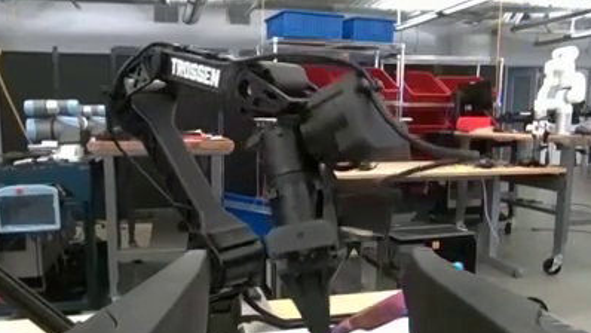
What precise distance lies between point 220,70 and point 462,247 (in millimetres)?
2212

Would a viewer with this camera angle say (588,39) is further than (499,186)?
Yes

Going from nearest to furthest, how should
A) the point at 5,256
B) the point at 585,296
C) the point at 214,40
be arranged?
the point at 5,256 < the point at 585,296 < the point at 214,40

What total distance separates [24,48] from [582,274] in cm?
521.0

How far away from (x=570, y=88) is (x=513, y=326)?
13.277 feet

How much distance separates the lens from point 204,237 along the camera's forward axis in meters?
0.537

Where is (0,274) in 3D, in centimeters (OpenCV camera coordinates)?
(-31.6, 11.5, 48.3)

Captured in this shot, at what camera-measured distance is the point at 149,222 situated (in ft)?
10.593

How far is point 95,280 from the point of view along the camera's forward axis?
105.14 inches

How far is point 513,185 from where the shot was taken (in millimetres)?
3914

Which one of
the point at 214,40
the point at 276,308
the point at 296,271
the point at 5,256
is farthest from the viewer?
the point at 214,40

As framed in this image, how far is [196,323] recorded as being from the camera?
89mm

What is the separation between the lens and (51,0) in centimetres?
474.4

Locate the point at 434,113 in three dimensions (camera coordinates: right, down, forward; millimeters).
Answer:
(1198, -457, 4315)

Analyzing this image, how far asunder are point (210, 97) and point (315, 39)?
3262 millimetres

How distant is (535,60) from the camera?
17.390ft

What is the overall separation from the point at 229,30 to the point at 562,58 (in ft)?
10.089

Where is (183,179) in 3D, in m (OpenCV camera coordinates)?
(-0.139, 0.016, 0.579)

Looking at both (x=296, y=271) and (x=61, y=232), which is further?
(x=61, y=232)

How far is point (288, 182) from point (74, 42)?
5.074 meters

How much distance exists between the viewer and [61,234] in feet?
8.599

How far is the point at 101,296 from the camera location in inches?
105.18

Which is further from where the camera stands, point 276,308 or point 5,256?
point 5,256
